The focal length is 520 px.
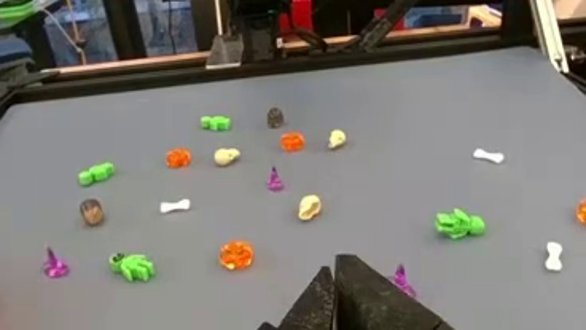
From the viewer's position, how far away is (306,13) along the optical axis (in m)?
1.042

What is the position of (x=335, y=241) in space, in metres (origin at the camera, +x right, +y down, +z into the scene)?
(0.031, 0.057, 0.379)

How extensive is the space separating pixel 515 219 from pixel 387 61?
0.403 metres

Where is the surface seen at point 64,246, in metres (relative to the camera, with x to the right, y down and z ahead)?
(-0.183, 0.065, 0.401)

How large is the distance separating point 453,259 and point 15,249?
33.6 cm

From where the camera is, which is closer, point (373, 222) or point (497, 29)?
point (373, 222)

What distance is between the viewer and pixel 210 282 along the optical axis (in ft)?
1.139

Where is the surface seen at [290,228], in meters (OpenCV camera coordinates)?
(-0.002, 0.050, 0.399)

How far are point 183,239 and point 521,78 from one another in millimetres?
466

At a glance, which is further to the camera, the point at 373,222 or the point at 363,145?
the point at 363,145

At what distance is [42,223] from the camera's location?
433 mm

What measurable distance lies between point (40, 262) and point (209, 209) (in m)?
0.137

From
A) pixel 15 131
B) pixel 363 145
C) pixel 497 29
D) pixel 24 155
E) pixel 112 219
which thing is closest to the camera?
pixel 112 219

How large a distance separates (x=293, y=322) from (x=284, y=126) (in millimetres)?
505

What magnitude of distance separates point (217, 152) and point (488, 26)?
50.8cm

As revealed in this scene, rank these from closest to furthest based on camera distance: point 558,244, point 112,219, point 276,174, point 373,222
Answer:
point 558,244
point 373,222
point 112,219
point 276,174

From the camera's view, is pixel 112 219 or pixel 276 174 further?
pixel 276 174

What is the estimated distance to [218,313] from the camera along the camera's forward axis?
321 mm

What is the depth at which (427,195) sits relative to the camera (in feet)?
1.397

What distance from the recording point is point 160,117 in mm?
630

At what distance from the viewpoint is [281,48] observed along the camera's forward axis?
0.756m

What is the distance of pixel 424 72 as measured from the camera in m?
0.688

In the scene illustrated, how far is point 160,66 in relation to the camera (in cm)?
78.9
